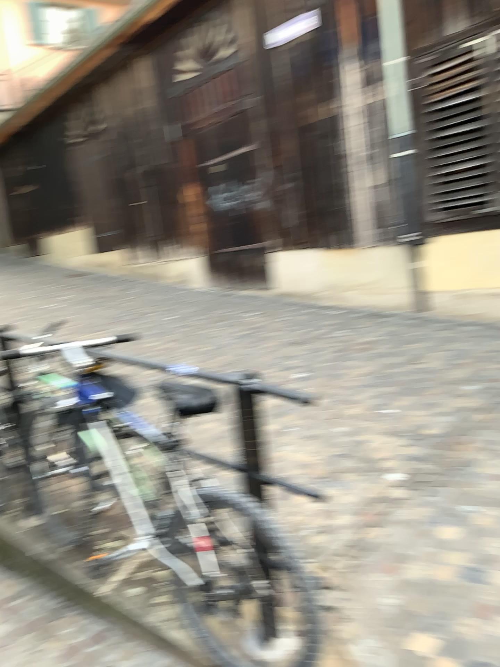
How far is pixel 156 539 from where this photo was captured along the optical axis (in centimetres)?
201

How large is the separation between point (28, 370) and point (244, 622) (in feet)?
5.06

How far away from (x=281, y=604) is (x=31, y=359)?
63.9 inches

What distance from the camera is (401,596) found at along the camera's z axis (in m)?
2.13

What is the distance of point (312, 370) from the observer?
4.89 m

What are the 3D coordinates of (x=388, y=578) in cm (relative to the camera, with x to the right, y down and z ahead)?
(55, 99, 224)

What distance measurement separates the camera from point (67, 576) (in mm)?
2424

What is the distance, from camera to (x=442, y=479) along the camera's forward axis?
9.56ft

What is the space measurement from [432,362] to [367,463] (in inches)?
77.3

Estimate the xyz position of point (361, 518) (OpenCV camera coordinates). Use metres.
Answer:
(0.53, 0.89, 2.66)

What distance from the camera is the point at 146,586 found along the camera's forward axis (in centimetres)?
217

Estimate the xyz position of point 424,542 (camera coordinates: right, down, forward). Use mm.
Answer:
(760, 922, 2439)

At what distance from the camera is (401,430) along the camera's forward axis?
11.6 feet

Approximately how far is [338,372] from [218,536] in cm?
283

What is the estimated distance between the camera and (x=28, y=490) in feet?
9.20

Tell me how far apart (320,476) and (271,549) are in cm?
123

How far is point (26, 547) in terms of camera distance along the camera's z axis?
2.70m
